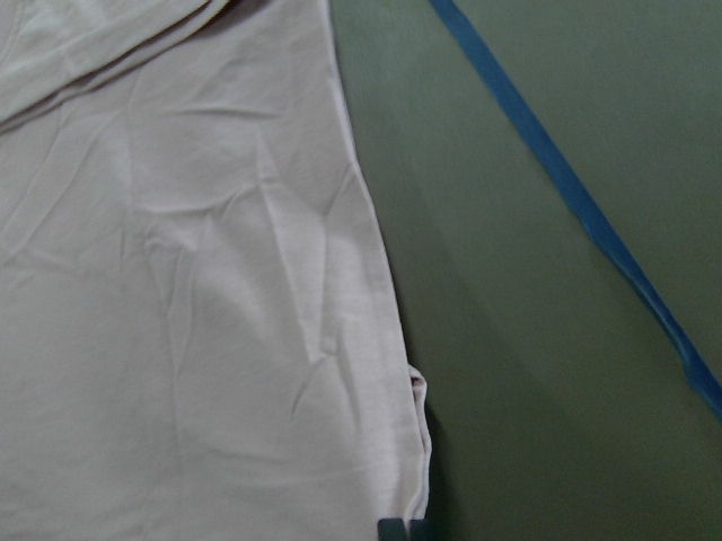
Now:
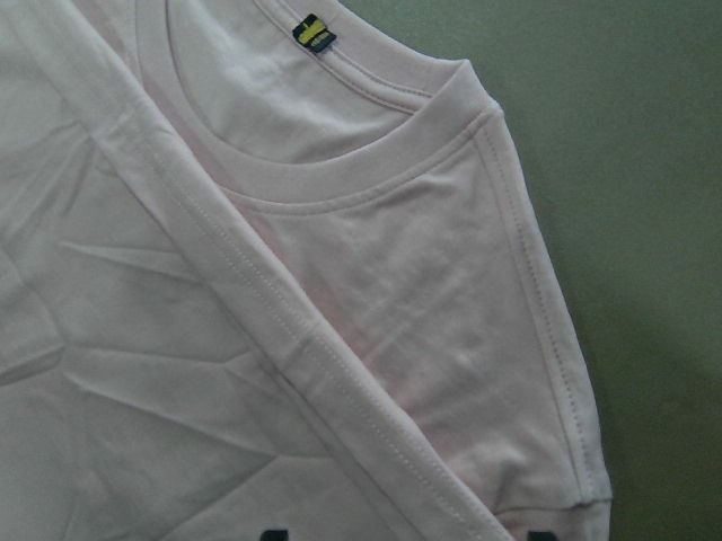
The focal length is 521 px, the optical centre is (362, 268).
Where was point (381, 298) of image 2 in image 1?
out of view
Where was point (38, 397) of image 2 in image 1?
out of view
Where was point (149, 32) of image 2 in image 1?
out of view
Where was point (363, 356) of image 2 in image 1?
out of view
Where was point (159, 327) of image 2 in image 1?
out of view
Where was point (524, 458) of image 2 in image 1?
out of view
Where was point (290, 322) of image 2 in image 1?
out of view
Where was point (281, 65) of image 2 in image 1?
out of view
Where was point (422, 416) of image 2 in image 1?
out of view
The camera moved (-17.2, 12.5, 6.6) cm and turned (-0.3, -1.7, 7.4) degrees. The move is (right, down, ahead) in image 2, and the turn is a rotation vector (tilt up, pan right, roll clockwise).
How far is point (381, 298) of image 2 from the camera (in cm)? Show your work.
In image 1: out of view, so can't triangulate
Depth: about 19.1 cm
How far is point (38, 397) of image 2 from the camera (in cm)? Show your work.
In image 1: out of view, so can't triangulate
Depth: about 22.3 cm
